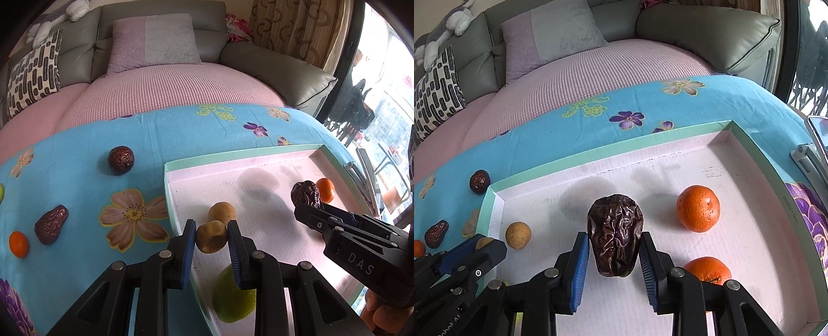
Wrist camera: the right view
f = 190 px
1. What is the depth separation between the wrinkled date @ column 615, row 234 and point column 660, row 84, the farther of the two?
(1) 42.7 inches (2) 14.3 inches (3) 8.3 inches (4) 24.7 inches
(3) 8.3 inches
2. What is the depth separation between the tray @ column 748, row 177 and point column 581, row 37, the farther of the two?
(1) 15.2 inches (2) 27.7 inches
(1) 15.2 inches
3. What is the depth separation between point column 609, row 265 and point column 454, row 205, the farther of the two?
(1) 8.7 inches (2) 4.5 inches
(2) 4.5 inches
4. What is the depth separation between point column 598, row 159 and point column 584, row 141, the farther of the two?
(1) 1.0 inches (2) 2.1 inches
(2) 2.1 inches
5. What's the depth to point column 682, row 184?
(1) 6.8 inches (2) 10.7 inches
(1) 6.8 inches
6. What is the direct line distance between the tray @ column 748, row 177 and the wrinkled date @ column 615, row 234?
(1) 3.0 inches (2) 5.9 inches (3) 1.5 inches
(2) 5.9 inches
